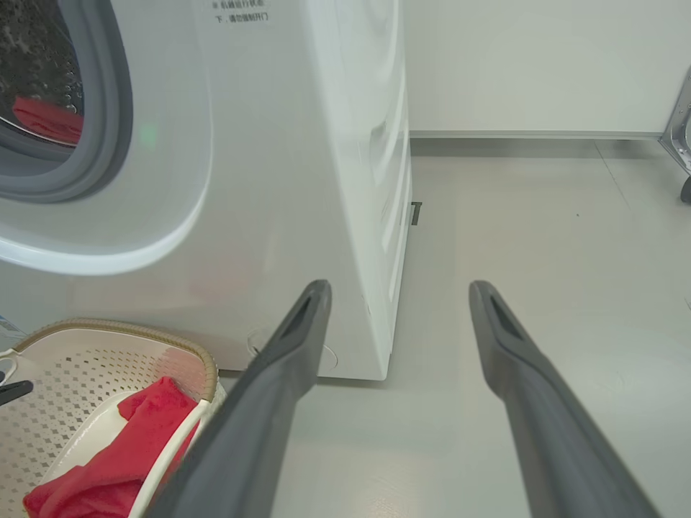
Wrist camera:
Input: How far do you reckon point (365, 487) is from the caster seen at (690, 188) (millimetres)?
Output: 762 mm
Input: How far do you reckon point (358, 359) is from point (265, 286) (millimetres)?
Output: 138 mm
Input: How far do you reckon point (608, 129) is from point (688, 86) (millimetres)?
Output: 149 mm
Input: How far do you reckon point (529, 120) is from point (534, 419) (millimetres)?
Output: 812 mm
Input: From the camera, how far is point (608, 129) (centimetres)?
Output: Its depth is about 68 cm.
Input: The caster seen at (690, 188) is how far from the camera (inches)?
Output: That's 23 in.
